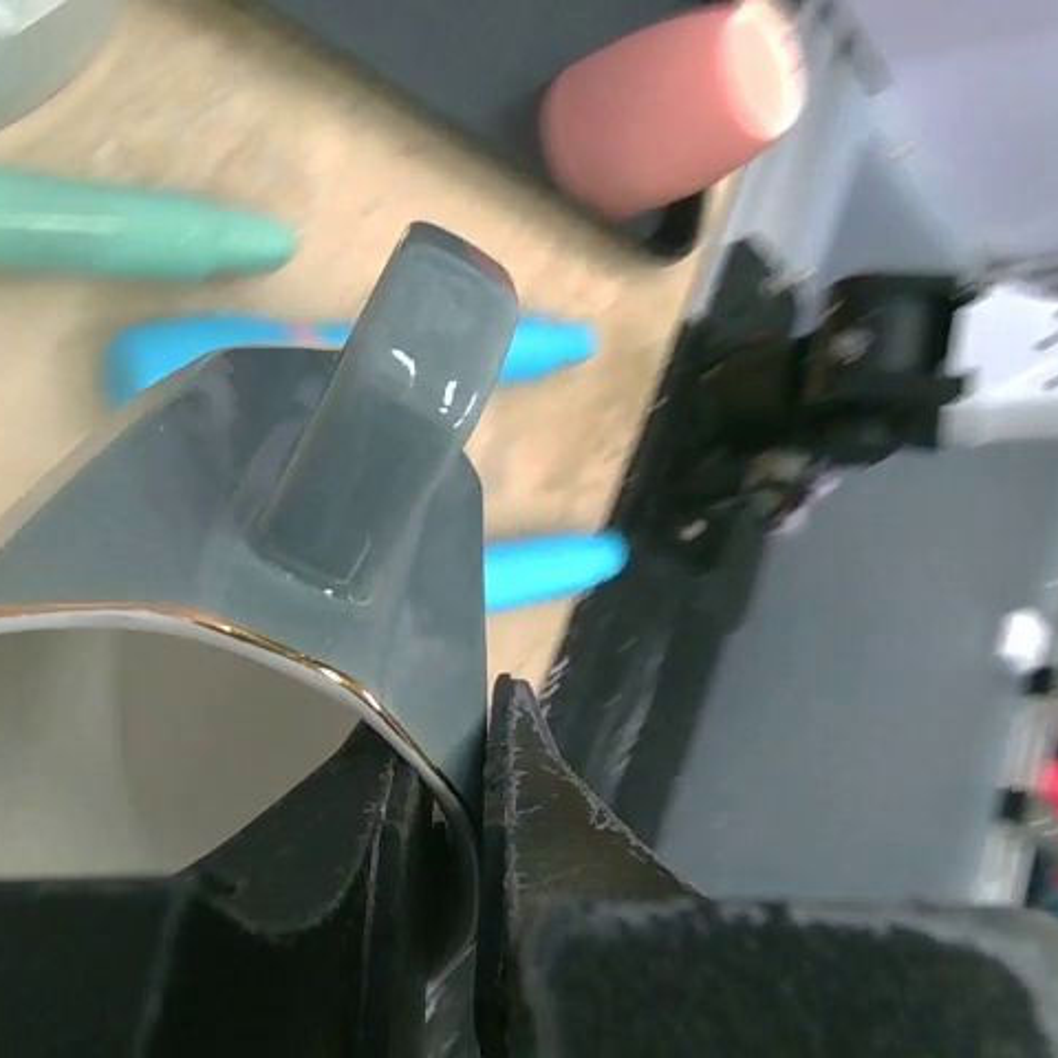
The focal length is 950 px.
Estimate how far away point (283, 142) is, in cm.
38.8
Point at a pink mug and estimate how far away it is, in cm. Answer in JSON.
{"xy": [671, 109], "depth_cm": 43.0}
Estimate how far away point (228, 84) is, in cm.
37.3
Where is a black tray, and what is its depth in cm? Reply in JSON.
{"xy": [468, 56], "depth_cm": 44.6}
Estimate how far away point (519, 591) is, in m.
0.428
